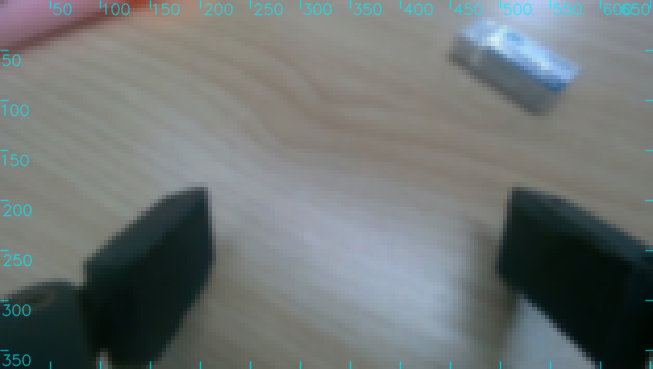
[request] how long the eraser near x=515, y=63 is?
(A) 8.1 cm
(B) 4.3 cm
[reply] (B) 4.3 cm
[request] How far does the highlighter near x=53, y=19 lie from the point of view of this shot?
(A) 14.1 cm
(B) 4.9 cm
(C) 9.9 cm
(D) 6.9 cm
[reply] (A) 14.1 cm
